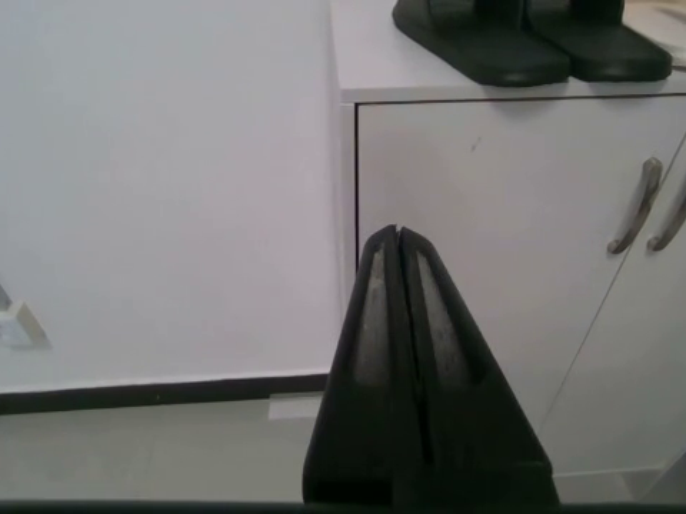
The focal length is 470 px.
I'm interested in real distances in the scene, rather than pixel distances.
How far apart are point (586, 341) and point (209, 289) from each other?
1.823ft

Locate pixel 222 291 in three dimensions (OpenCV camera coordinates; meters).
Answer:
(-0.200, 0.058, 0.772)

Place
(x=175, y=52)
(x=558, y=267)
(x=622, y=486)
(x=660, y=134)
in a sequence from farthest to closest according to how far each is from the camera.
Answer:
(x=622, y=486)
(x=175, y=52)
(x=558, y=267)
(x=660, y=134)

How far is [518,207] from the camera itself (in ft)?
1.220

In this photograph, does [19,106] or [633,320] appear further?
[19,106]

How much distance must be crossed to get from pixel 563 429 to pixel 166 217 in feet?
2.055

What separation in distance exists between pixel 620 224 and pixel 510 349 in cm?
17.2

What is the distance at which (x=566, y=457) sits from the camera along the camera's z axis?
26.89 inches

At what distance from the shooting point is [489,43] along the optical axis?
1.036 feet

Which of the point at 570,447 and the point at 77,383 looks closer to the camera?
the point at 570,447

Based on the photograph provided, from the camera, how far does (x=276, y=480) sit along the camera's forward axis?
0.846 meters

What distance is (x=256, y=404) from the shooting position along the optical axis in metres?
0.945

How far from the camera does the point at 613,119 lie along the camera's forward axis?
1.082ft

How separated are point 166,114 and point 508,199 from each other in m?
0.437

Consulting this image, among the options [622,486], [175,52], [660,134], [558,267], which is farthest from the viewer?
[622,486]

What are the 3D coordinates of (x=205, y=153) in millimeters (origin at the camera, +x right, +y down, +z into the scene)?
(-183, -136, 621)

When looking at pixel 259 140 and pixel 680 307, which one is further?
pixel 259 140

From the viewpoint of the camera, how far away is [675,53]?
1.045ft

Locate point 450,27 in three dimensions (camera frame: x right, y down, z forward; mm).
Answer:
(77, -165, 334)

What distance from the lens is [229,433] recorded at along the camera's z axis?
90.4 cm

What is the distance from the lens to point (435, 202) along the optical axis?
0.361m

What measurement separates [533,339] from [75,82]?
598 millimetres

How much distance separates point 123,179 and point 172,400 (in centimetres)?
49.3
